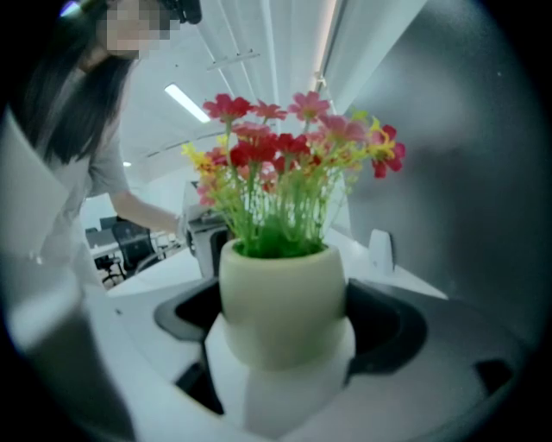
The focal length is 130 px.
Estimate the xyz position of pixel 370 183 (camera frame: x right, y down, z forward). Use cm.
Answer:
(13.6, -5.3, 16.3)

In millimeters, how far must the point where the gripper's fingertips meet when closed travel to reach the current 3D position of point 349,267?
155

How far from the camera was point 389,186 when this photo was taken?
0.420ft

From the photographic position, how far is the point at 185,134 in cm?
325.0

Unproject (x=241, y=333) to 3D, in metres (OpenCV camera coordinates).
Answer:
(-0.025, 0.080, 0.072)

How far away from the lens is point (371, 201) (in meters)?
0.171

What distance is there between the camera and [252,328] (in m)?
0.069

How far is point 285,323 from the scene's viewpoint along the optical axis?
0.066m

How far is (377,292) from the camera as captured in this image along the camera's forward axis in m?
0.066

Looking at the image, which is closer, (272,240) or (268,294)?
(268,294)

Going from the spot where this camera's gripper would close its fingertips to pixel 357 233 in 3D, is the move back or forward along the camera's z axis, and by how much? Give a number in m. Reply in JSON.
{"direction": "forward", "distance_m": 0.124}

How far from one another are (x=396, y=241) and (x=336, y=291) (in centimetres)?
12.3

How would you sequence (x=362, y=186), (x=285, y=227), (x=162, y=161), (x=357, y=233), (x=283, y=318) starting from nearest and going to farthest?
(x=283, y=318), (x=285, y=227), (x=362, y=186), (x=357, y=233), (x=162, y=161)

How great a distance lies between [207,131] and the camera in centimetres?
353.2

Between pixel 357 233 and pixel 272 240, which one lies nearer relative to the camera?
pixel 272 240

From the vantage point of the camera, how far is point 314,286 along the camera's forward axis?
70 millimetres

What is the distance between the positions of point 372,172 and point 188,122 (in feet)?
14.815

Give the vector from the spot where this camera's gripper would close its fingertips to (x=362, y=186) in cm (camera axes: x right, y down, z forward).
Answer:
(14.4, -10.5, 7.8)

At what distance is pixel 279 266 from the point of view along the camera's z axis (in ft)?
0.222

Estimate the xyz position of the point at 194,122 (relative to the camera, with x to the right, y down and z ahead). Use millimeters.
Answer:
(-2342, -2747, 2798)

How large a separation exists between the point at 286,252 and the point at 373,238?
0.150m

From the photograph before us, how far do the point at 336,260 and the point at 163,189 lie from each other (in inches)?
223.31

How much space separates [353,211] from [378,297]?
0.651 ft

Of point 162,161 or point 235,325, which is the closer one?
point 235,325

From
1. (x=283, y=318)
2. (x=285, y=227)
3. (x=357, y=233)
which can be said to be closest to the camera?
(x=283, y=318)

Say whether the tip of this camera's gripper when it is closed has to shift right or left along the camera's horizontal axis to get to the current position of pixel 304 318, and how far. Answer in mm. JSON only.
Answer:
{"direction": "right", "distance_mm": 23}

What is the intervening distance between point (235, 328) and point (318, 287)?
2.65 inches
